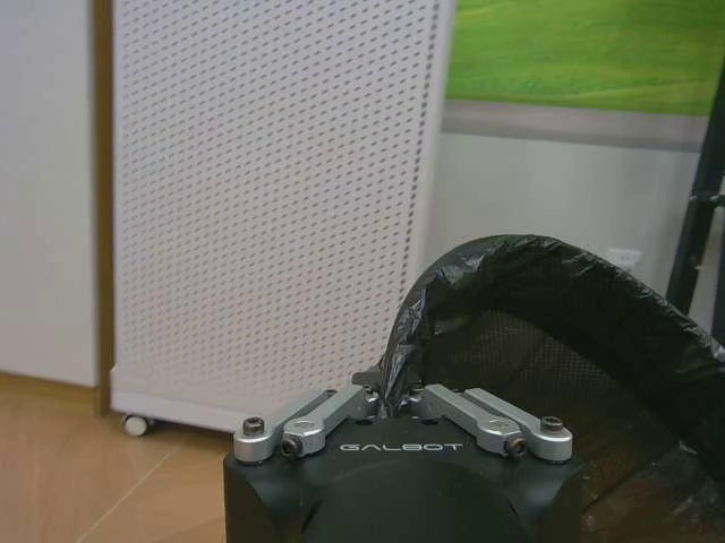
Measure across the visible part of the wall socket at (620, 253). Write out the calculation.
Actual span ≈ 7.9 cm
Endpoints: (609, 248), (637, 263)
Span in pixels = sqrt((637 - 609)^2 + (263 - 248)^2) = 32 px
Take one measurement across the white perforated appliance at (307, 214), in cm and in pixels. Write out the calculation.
Actual span ≈ 55.4 cm
Endpoints: (114, 213), (426, 215)
Span in pixels = sqrt((426 - 114)^2 + (215 - 213)^2) = 312 px
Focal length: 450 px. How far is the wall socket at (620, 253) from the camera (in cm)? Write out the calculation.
Distance = focal length * actual span / span in pixels = 450 * 7.9 / 32 = 111.1 cm
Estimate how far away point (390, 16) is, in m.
0.665
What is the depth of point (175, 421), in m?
0.860
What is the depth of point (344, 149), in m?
0.711
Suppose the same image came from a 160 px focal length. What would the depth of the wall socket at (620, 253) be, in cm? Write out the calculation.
Distance = focal length * actual span / span in pixels = 160 * 7.9 / 32 = 39.5 cm
